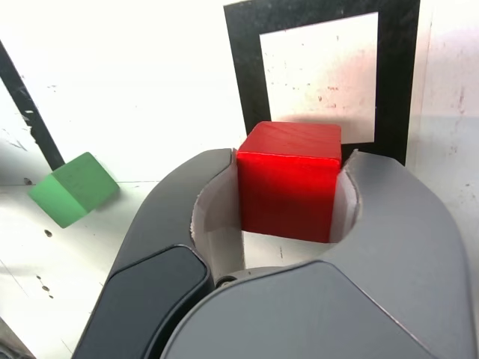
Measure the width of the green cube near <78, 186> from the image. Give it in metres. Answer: 0.039 m
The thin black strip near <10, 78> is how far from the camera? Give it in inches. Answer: 8.9 in
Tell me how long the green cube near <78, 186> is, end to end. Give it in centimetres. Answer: 5.6 cm
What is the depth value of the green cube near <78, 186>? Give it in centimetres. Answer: 22.2 cm
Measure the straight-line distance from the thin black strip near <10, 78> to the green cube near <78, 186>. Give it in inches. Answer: 4.0 in
